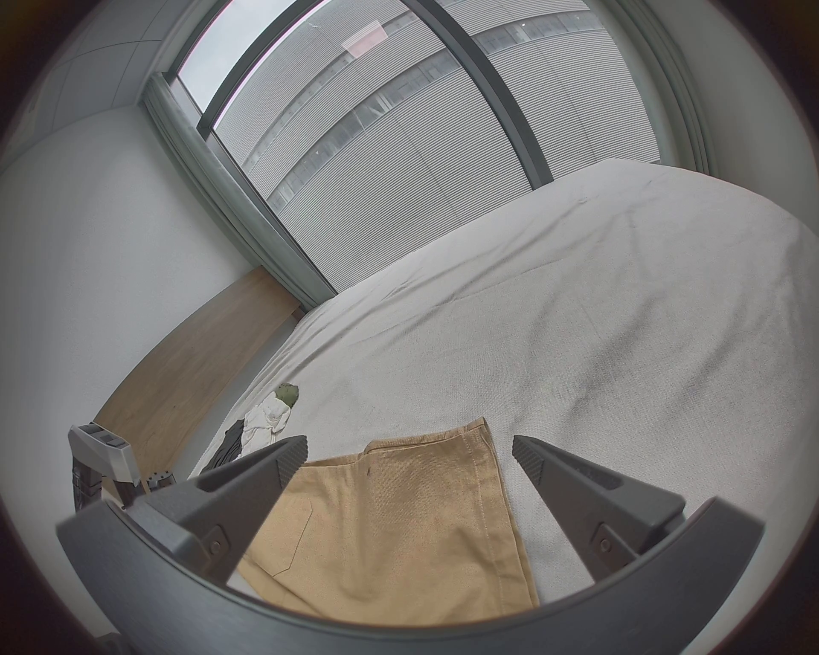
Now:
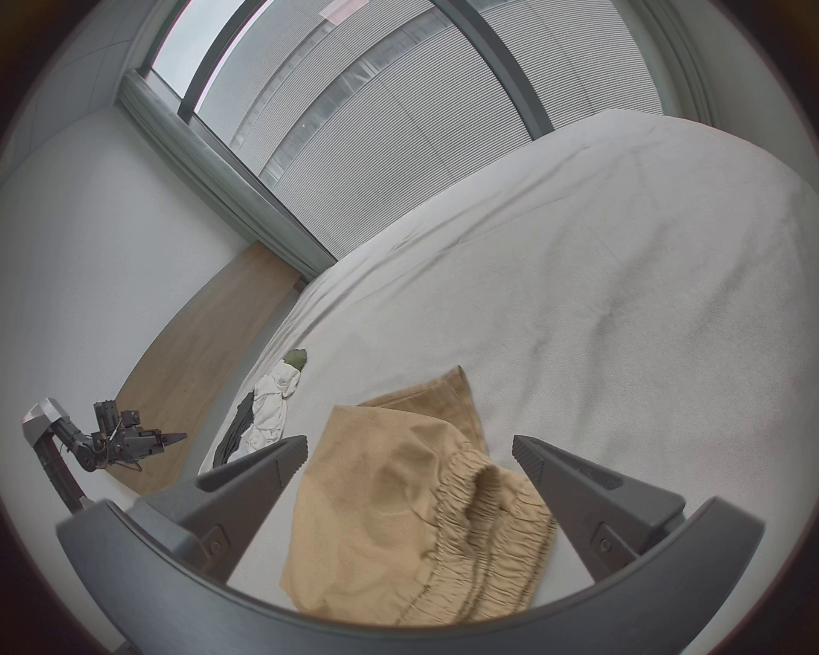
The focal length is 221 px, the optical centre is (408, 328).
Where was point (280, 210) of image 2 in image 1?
[286, 239]
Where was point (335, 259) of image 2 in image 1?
[335, 291]
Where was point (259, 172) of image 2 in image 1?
[269, 193]
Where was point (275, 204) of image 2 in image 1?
[282, 231]
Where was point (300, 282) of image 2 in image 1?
[299, 310]
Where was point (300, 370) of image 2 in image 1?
[290, 407]
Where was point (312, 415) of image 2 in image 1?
hidden
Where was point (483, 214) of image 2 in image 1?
[479, 270]
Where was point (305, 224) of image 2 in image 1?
[309, 254]
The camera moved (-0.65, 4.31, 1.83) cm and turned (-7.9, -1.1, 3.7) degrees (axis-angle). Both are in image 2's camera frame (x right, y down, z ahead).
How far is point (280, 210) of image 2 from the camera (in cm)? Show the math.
Match in image 1: (286, 239)
Lens distortion: too large to triangulate
Estimated depth ≈ 114.4 cm
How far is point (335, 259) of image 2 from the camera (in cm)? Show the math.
Match in image 1: (335, 291)
Lens distortion: small
With the camera's turn undone = (335, 291) rotated by (7.9, 1.1, -3.7) degrees = (334, 264)
Disparity in y = 264 − 259 = 5 px, too small to triangulate
Estimated depth ≈ 140.0 cm
